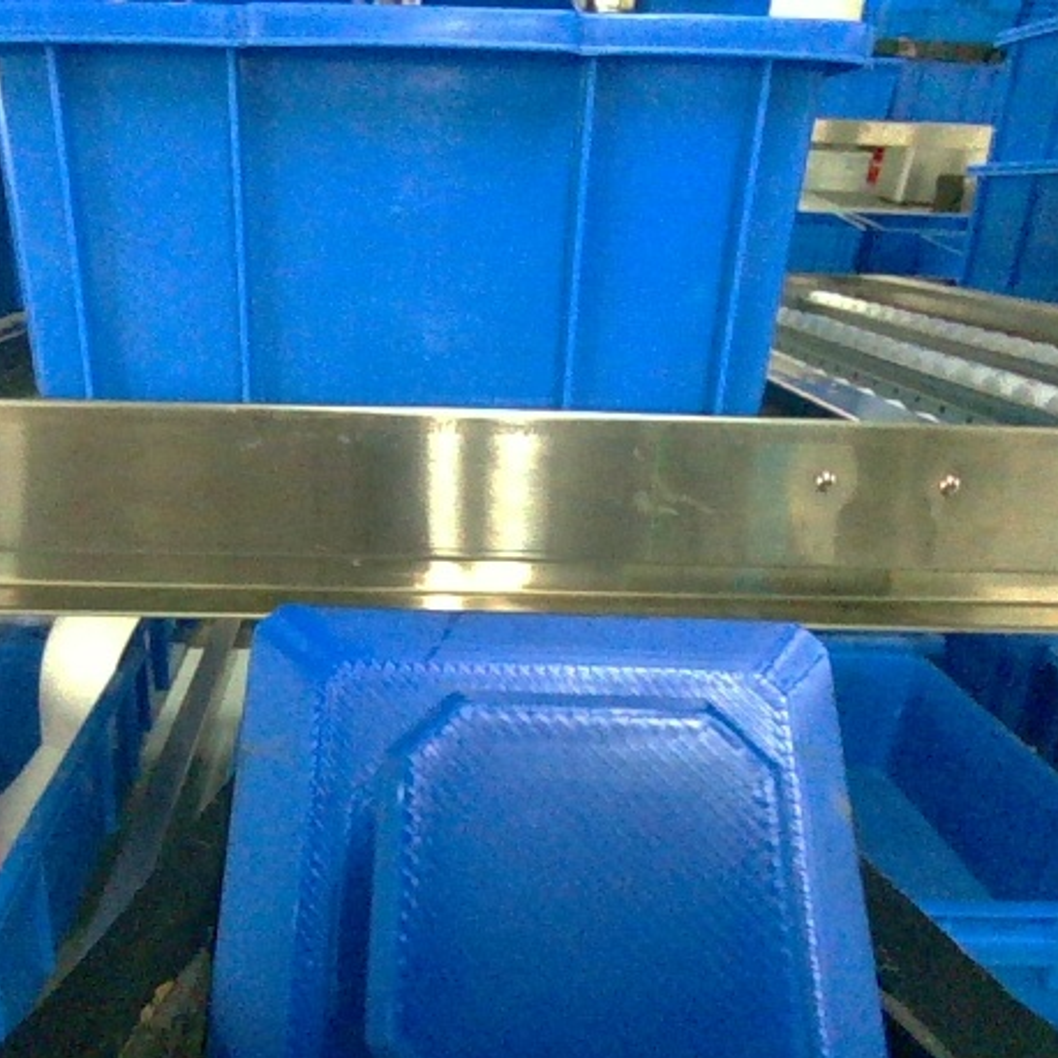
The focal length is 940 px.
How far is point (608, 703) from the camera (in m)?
0.066
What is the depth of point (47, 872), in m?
0.752
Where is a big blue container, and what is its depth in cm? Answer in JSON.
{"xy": [544, 867], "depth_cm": 6.4}
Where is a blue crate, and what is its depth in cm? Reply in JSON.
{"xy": [280, 202], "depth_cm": 35.5}
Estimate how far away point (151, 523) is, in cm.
35.4
